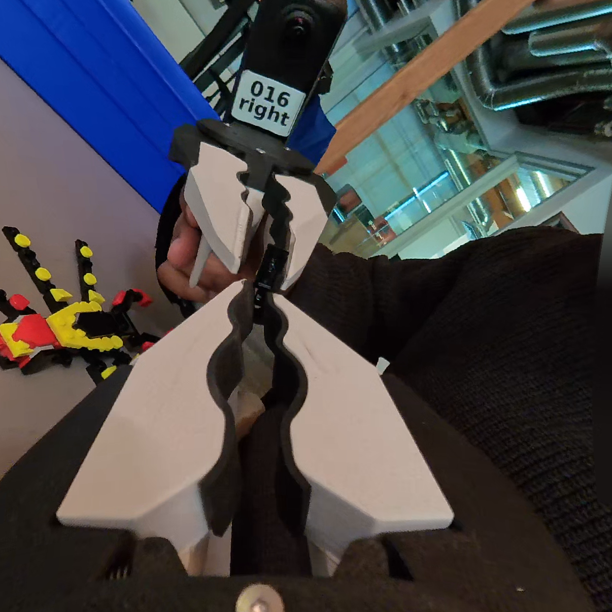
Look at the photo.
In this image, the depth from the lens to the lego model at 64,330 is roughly 7.7 in.
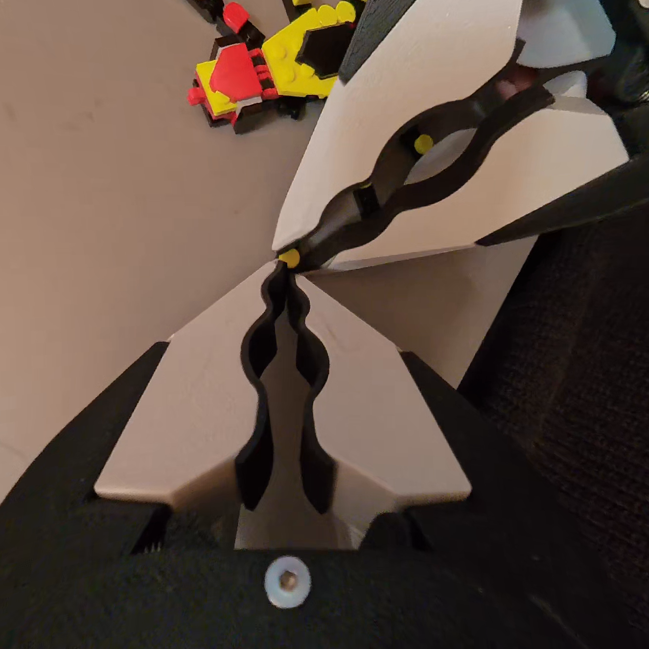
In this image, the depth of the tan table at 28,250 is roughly 4.7 in.
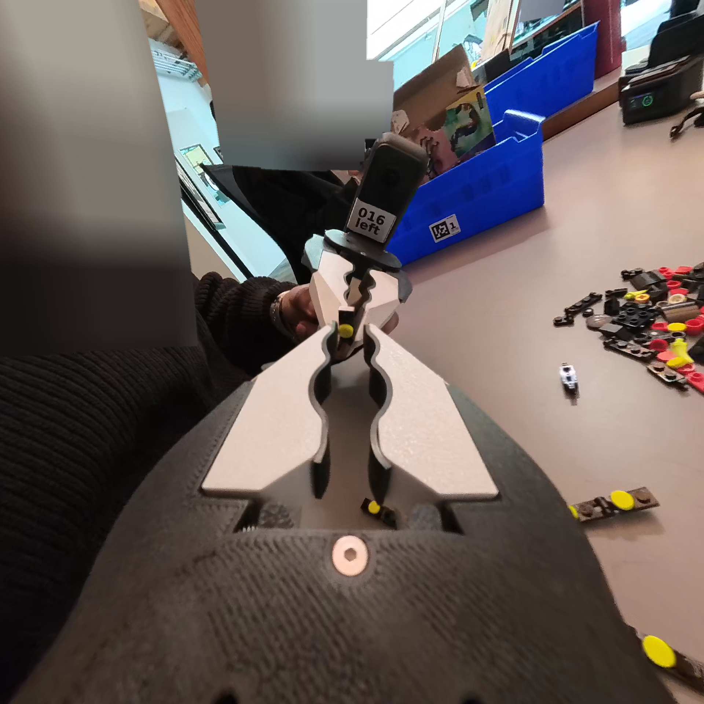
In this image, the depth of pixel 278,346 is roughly 15.0 in.
